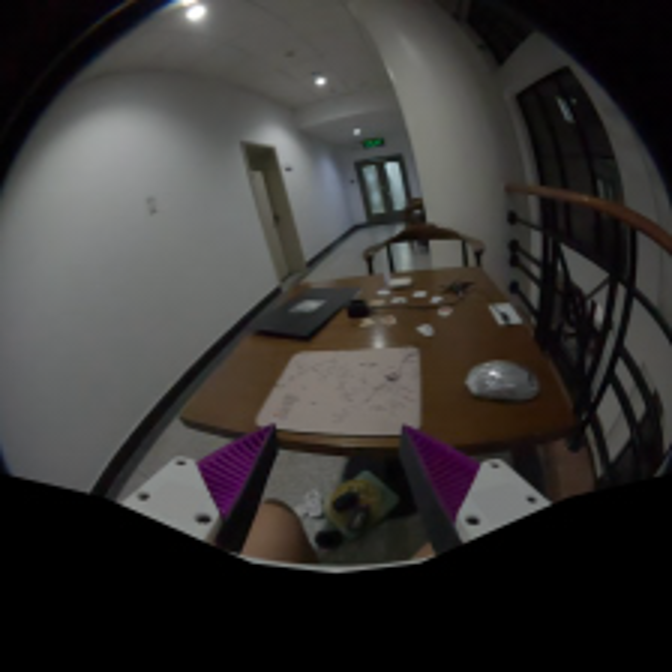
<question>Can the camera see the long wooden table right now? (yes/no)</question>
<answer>Yes</answer>
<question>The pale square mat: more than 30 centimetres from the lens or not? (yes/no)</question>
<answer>Yes</answer>
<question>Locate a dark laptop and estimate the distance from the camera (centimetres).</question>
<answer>295,310, 77.4 centimetres</answer>
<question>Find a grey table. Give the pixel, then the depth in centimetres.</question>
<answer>Not in this picture</answer>
